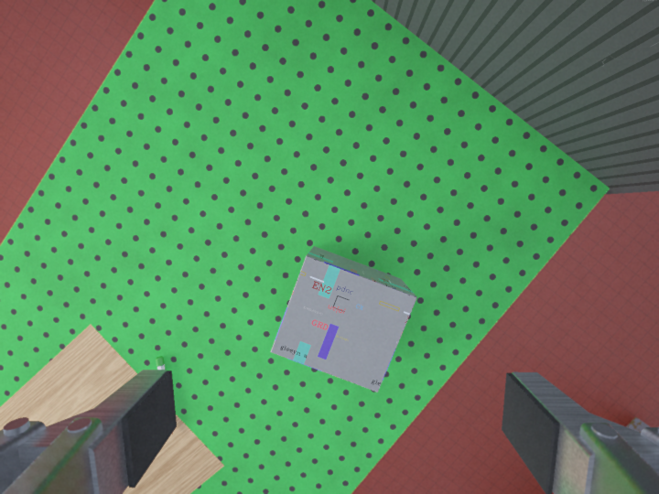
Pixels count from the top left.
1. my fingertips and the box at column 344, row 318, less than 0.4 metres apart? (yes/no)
Yes.
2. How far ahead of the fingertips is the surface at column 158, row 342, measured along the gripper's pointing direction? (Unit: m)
0.343 metres.
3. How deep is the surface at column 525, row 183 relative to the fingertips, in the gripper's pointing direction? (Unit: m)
0.349 metres.
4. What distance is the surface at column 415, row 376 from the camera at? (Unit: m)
0.469 metres.
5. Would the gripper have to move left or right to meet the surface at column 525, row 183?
Right.
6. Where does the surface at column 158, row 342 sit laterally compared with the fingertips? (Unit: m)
Left 0.250 metres.
